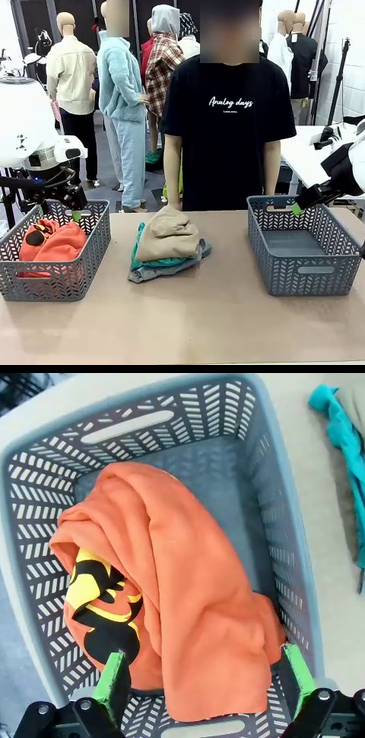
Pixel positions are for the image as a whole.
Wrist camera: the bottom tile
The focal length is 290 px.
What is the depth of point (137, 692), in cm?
33.9
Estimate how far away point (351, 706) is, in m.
0.084
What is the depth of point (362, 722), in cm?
7.7
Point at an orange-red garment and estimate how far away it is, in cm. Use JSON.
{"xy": [177, 594], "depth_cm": 22.5}
